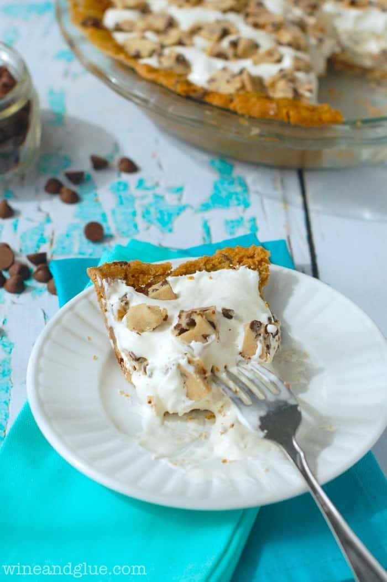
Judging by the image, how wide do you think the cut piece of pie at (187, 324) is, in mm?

80 millimetres

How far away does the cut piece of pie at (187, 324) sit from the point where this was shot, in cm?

52.2 centimetres

